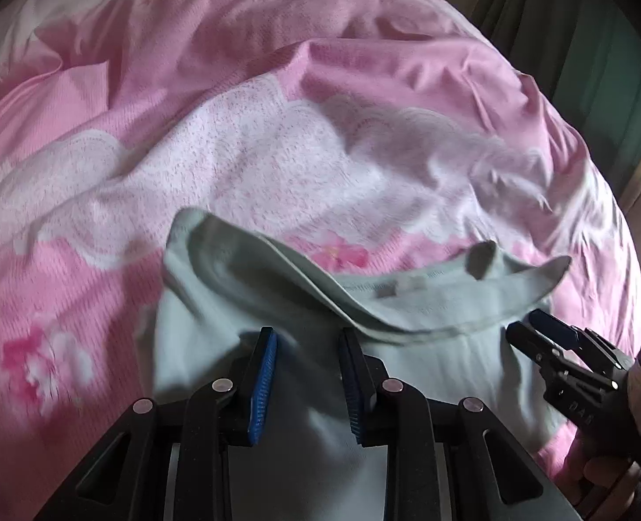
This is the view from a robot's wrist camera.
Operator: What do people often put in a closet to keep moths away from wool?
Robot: Cedar blocks or mothballs
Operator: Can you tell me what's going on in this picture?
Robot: Black gripper jaws are held over a pale grey-green garment lying on pink and white floral bedding, with another black gripper held by a hand at the right.
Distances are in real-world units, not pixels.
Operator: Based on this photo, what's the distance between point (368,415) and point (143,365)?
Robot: approx. 0.095 m
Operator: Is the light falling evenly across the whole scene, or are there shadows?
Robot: Uneven, with soft shadows
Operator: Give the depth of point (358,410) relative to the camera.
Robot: approx. 0.072 m
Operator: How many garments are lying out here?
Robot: There is one garment.
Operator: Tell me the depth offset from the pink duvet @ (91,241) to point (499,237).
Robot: approx. 0.101 m
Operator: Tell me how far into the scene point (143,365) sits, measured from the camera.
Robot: approx. 0.093 m
